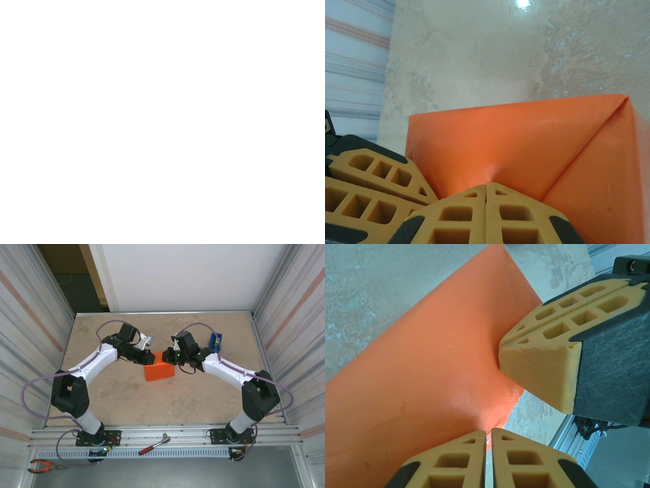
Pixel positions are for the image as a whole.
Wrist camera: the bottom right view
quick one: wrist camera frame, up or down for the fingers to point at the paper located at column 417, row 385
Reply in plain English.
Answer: Going by the hand-eye camera, the hand must shift toward the paper located at column 417, row 385 up.
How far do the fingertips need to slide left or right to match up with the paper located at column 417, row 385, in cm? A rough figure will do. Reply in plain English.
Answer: Centering the tool tip on the paper located at column 417, row 385 calls for a sideways translation of 3 cm left.
